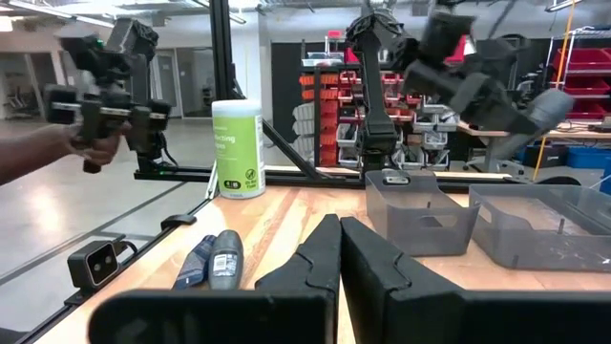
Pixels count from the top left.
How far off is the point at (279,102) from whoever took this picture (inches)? Approximately 174 in
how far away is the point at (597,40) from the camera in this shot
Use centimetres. Approximately 368 cm
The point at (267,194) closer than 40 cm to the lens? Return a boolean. False
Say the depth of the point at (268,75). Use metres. Approximately 4.70 m
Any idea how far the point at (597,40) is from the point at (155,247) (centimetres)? Approximately 517 cm
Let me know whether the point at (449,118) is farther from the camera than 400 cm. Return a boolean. False
